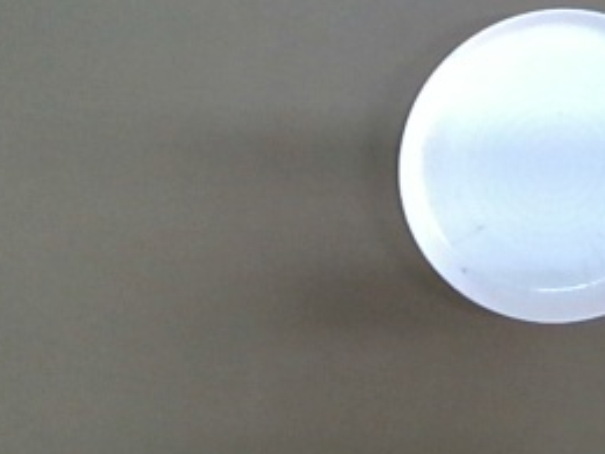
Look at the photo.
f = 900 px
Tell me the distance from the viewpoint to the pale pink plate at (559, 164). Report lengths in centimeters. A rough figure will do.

52

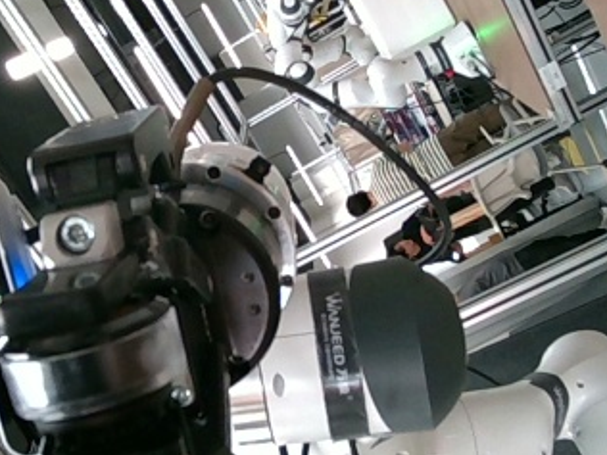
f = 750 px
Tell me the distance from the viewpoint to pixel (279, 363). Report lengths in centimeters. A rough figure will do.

42

